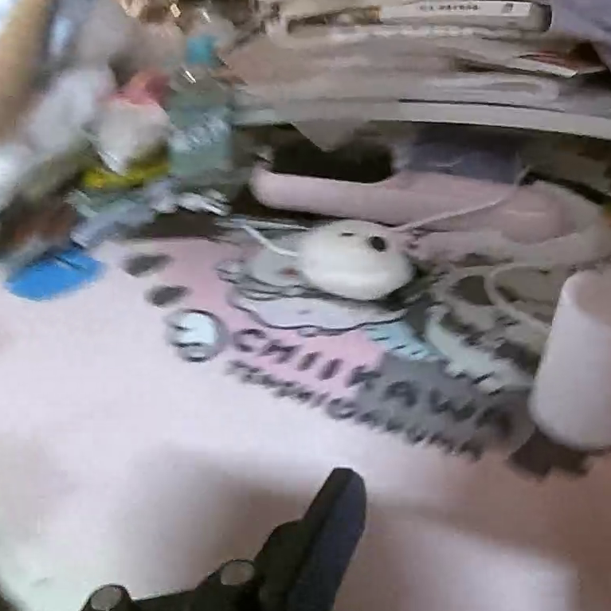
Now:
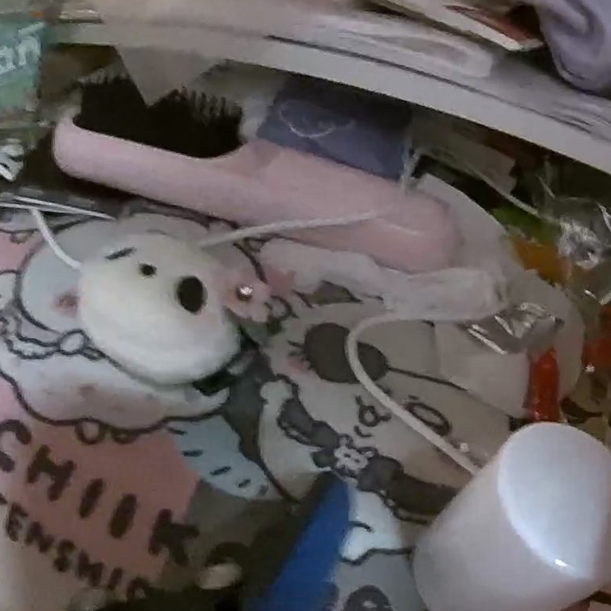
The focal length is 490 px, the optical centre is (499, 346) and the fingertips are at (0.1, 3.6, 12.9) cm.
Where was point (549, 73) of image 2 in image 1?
out of view
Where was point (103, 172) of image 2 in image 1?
[295, 201]
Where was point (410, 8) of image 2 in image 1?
[494, 63]
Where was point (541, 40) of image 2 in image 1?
[602, 66]
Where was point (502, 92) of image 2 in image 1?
[569, 107]
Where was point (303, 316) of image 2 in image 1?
[456, 272]
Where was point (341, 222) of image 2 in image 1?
[474, 210]
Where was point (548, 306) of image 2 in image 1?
out of view
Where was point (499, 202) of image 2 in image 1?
[602, 198]
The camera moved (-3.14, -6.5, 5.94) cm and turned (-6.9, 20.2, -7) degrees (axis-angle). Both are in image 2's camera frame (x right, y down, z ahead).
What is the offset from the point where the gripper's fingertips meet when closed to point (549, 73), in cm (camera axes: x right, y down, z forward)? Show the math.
In image 1: out of view, so can't triangulate
Estimated depth ~ 24.9 cm
Right of the camera ~ 2.8 cm
Down from the camera ~ -15.7 cm
From the fingertips = (right, down, depth) - fingertips = (2.8, -15.7, 24.9) - (0.1, 3.6, 12.9) = (2.7, -19.3, 12.0) cm
Would the fingertips close on that exact spot? no
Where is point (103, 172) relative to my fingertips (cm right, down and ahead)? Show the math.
In image 1: (295, 201)
Lens distortion: too large to triangulate
Estimated depth ~ 13.9 cm
Right of the camera ~ -16.0 cm
Down from the camera ~ -7.0 cm
From the fingertips = (right, down, depth) - fingertips = (-16.0, -7.0, 13.9) - (0.1, 3.6, 12.9) = (-16.1, -10.6, 1.0) cm
Would the fingertips close on that exact spot? no
